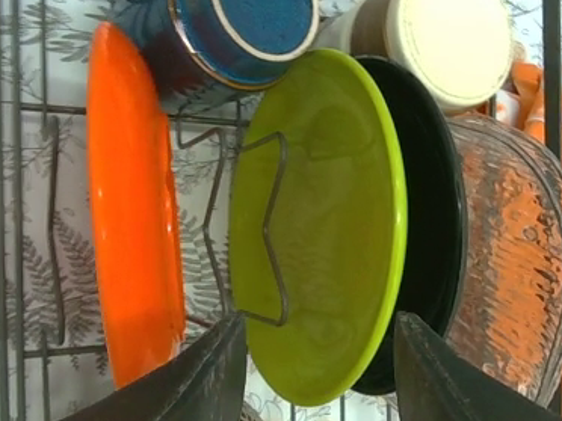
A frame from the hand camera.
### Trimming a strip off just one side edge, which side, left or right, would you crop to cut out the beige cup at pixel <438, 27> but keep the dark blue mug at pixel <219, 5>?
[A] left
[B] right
[B] right

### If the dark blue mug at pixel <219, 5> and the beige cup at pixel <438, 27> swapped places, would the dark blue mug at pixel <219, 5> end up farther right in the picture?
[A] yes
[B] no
[A] yes

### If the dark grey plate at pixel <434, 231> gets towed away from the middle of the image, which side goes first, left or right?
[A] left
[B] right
[B] right

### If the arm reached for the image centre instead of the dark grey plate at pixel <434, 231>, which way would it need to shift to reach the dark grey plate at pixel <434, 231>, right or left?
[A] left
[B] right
[B] right

